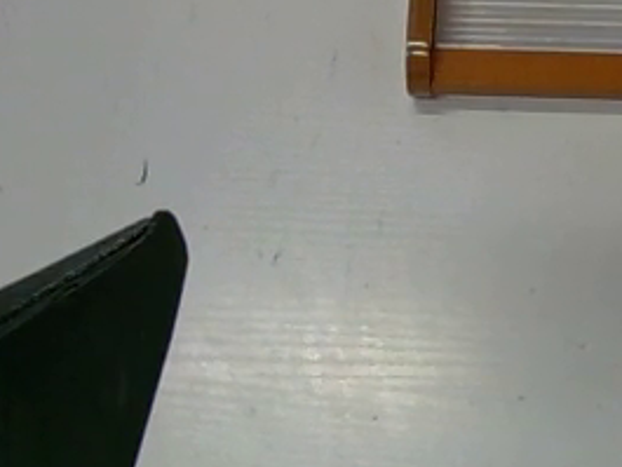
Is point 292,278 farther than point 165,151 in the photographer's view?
No

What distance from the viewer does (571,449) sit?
1.296 feet

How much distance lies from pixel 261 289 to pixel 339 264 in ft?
0.122

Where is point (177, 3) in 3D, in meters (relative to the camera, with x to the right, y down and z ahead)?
(-0.070, -0.121, 0.493)

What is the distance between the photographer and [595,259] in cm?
41.6

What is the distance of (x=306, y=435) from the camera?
1.371 feet

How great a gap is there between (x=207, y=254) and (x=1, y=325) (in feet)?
1.124

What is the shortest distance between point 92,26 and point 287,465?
0.246 m

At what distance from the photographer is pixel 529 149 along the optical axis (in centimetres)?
43.6

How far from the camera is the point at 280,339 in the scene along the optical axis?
43.2cm

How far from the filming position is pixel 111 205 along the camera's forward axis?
46.5 centimetres

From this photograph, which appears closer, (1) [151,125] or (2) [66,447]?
(2) [66,447]

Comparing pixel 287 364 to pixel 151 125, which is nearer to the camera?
pixel 287 364

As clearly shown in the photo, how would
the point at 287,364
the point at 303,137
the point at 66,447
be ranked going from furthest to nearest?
the point at 303,137
the point at 287,364
the point at 66,447

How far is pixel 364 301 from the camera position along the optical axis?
43.0 cm

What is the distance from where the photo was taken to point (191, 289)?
1.463 ft

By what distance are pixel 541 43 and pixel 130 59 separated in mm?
211

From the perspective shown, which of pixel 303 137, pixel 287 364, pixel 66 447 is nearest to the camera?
pixel 66 447

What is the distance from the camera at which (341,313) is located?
430 millimetres

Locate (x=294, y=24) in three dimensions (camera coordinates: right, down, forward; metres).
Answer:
(-0.008, -0.109, 0.478)

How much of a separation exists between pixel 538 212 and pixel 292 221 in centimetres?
11.7

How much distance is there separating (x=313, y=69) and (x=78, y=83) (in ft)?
0.392

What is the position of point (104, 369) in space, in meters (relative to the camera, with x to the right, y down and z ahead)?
(-0.026, 0.018, 0.130)
